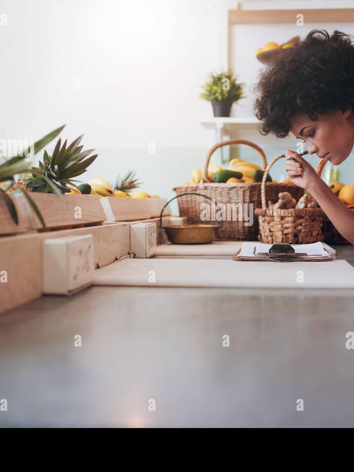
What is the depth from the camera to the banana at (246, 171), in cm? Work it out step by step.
Opposite edges: (227, 168), (260, 169)
Actual span parallel to the image plane ≈ 14.2 cm
Span in the image = √((260 - 227)² + (169 - 168)²) = 33 px
Focal length ≈ 390 px
Depth = focal length · actual span / span in the image = 390 · 14.2 / 33 = 167.8 cm
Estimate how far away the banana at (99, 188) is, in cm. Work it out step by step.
Opposite edges: (88, 181), (113, 194)
Actual span parallel to the image plane ≈ 9.8 cm
Span in the image = √((113 - 88)² + (194 - 181)²) = 28 px
Depth = focal length · actual span / span in the image = 390 · 9.8 / 28 = 136.5 cm
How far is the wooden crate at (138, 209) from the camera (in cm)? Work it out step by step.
Opposite edges: (100, 200), (167, 200)
Actual span parallel to the image plane ≈ 20.0 cm
Span in the image = 167 - 100 = 67 px
Depth = focal length · actual span / span in the image = 390 · 20.0 / 67 = 116.4 cm
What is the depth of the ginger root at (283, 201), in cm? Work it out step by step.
Opposite edges: (274, 204), (296, 204)
Actual span parallel to the image plane ≈ 7.1 cm
Span in the image = 296 - 274 = 22 px
Depth = focal length · actual span / span in the image = 390 · 7.1 / 22 = 125.9 cm
